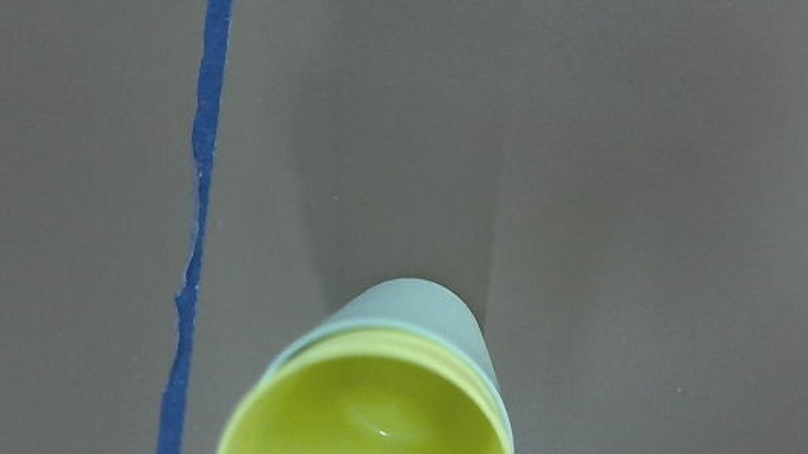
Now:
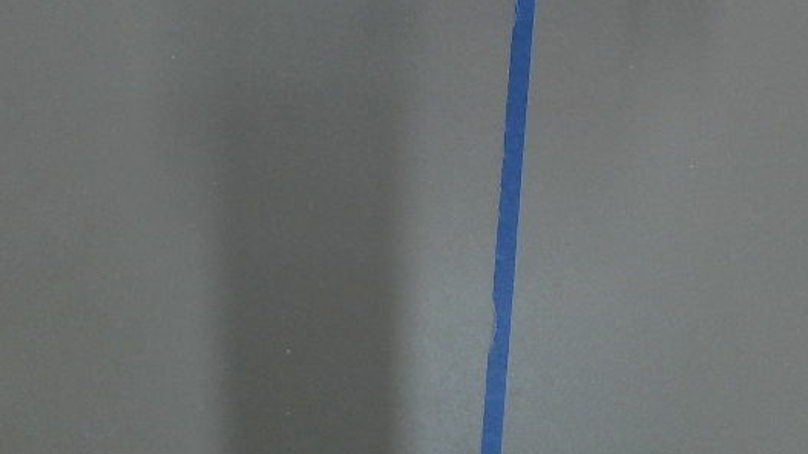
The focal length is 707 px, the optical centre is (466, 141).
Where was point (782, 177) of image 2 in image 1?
out of view
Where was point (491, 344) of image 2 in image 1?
out of view
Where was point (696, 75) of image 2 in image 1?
out of view
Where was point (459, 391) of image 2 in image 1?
out of view
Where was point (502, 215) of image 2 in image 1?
out of view
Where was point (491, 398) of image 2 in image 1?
out of view
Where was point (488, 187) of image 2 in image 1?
out of view
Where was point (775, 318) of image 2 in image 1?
out of view
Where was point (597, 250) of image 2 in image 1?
out of view
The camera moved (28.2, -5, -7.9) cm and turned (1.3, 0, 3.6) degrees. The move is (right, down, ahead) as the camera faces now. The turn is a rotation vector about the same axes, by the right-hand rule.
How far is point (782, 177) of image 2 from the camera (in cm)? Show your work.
In image 1: out of view, so can't triangulate
Depth ≈ 34.3 cm
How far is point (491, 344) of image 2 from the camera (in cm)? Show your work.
In image 1: out of view, so can't triangulate
Depth ≈ 35.1 cm
